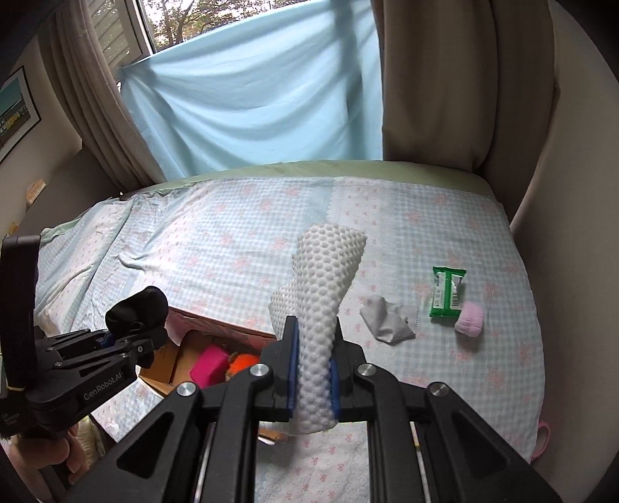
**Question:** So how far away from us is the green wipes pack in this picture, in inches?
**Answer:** 14.7

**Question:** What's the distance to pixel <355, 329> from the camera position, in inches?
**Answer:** 16.1

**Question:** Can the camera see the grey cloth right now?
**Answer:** yep

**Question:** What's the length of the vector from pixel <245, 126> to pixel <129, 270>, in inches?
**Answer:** 28.5

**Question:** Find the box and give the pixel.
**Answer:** <182, 360>

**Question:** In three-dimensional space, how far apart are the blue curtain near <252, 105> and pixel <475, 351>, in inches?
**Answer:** 41.2

